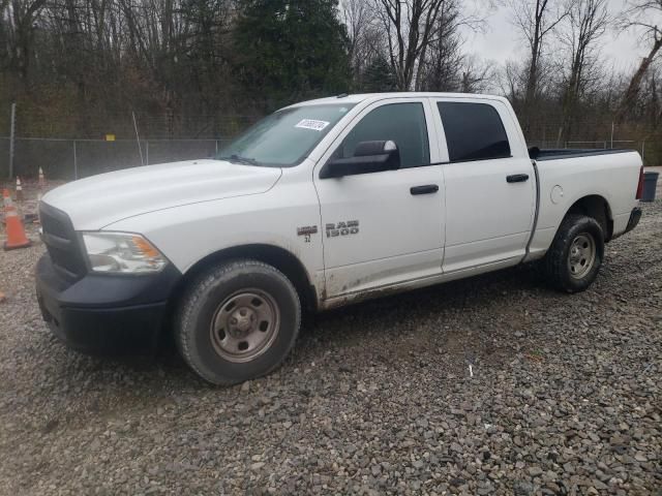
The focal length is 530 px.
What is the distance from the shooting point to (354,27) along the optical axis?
41.5 metres

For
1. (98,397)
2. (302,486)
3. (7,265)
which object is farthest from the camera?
(7,265)

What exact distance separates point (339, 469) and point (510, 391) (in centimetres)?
128

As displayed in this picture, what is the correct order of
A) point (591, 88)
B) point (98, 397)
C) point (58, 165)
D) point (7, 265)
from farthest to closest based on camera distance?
point (591, 88) → point (58, 165) → point (7, 265) → point (98, 397)

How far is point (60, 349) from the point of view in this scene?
152 inches

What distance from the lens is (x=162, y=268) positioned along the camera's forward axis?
296cm

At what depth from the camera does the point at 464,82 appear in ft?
107

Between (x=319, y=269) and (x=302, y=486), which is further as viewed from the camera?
(x=319, y=269)

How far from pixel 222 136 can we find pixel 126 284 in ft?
57.0

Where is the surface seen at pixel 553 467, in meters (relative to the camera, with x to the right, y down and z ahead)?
(1.08, 1.06, 2.55)

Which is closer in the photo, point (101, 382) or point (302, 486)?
point (302, 486)

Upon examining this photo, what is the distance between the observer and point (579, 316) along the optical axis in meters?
4.46

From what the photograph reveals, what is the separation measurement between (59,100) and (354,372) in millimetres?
17189

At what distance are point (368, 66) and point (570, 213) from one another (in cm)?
3079

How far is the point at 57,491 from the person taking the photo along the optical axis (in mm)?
2467

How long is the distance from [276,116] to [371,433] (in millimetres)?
2857

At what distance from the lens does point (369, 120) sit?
3.84m

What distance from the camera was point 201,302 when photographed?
10.1 ft

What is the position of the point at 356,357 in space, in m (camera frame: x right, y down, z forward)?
(0.18, 0.78, 3.76)

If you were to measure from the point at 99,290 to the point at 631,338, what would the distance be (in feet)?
12.3

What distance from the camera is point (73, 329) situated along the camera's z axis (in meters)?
2.94

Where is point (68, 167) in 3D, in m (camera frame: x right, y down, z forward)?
(-8.10, -2.48, 16.27)

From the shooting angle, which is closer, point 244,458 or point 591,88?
point 244,458
